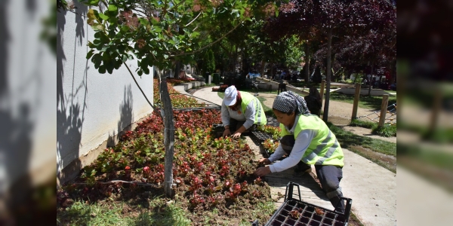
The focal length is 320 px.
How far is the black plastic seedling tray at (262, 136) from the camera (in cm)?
605.5
